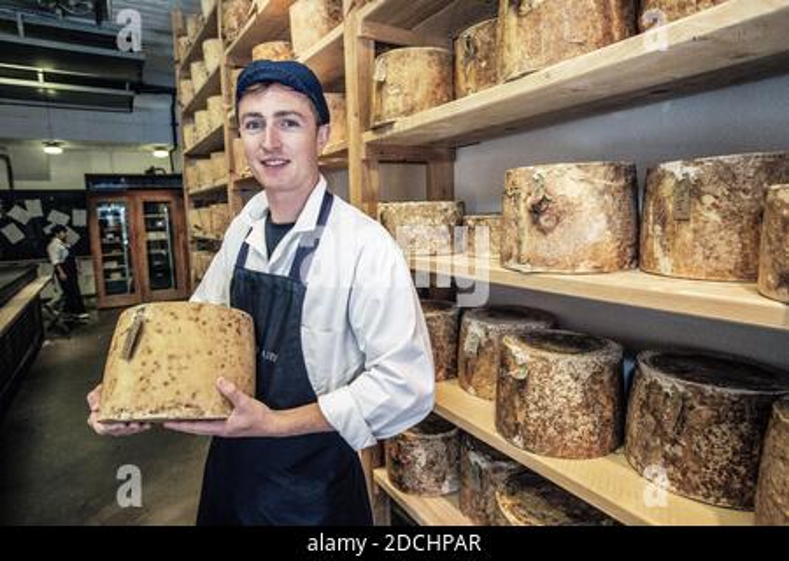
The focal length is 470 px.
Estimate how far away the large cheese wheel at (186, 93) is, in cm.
485.2
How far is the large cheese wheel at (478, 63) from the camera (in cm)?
128.1
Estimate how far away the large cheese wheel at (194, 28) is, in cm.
422.3
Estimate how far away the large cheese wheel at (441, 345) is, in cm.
159.0
